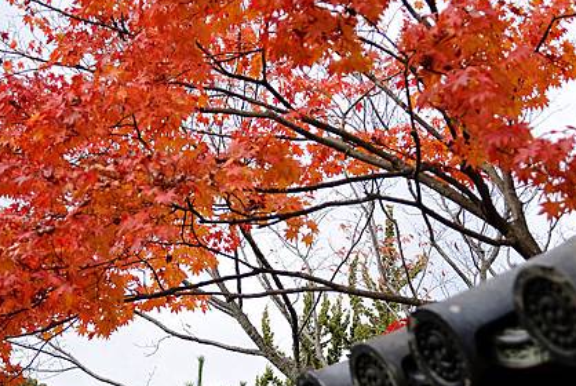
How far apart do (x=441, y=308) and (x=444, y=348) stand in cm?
15

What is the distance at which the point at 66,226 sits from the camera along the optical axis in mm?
6132

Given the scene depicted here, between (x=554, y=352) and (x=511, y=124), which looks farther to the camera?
(x=511, y=124)

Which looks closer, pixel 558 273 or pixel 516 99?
pixel 558 273

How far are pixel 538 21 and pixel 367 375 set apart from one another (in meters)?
7.04

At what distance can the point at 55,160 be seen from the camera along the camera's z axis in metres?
6.93

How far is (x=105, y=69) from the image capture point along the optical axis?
7.31m

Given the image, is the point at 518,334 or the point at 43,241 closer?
the point at 518,334

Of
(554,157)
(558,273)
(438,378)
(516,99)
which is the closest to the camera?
(558,273)

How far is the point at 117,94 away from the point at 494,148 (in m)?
3.24

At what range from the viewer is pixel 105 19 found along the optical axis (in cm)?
939

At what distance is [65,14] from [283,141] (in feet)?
11.7

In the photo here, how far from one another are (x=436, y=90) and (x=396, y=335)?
10.8 ft

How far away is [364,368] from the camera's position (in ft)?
9.51

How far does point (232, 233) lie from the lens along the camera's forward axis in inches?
392

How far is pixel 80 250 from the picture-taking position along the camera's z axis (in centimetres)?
630

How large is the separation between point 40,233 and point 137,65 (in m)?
2.20

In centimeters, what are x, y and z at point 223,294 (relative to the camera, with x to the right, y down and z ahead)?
(-58, 91, 696)

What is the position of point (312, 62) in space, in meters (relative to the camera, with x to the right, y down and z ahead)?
(0.19, -1.03, 6.13)

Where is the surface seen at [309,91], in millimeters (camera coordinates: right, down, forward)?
(308, -1462, 11221)

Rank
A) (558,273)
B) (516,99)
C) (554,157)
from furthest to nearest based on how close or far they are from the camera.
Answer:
(516,99) > (554,157) > (558,273)

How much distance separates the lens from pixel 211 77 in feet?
27.6

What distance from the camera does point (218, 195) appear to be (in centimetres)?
618
